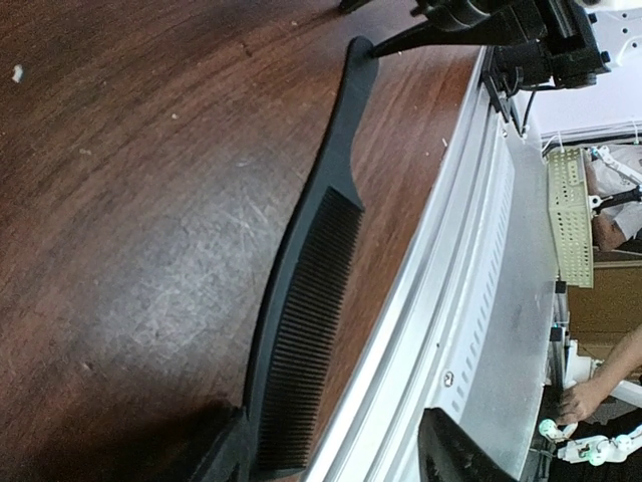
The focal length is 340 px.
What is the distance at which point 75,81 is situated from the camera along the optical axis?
0.209 ft

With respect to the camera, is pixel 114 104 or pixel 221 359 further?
pixel 221 359

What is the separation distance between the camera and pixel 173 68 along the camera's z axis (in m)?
0.084

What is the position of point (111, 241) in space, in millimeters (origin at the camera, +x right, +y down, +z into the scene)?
(-55, -2, 73)

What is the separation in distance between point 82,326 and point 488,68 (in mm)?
413

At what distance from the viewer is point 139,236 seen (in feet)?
0.258

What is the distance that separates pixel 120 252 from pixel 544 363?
0.643 m

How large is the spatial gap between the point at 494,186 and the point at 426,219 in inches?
5.59

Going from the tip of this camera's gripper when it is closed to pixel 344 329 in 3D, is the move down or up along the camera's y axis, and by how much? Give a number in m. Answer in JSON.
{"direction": "up", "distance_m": 0.021}

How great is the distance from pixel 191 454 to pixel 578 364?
37.47 inches

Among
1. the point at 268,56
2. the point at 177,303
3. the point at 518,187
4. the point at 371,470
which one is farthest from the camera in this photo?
the point at 518,187

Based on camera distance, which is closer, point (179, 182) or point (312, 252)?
point (179, 182)

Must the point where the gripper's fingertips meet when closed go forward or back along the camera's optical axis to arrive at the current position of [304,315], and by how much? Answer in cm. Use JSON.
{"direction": "forward", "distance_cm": 2.5}

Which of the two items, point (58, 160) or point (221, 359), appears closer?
point (58, 160)

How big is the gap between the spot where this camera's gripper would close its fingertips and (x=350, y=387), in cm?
4.2

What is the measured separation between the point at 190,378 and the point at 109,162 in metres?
0.063

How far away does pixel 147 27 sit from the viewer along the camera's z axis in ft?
0.253

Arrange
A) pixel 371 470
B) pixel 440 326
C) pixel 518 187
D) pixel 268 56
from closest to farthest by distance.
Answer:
pixel 268 56 < pixel 371 470 < pixel 440 326 < pixel 518 187

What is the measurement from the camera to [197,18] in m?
0.089

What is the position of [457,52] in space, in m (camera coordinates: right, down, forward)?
(0.121, -0.187, 0.266)

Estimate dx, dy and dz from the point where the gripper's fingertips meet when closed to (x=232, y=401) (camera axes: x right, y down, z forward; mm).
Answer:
(-31, -6, 2)

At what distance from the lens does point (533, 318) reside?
0.402 metres

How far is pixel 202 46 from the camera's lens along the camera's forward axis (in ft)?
0.298

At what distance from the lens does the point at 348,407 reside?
13.3 centimetres

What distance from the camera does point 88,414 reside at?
0.064 m

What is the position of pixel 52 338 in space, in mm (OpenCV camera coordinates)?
(-66, 21, 60)

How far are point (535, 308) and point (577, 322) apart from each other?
2.007 m
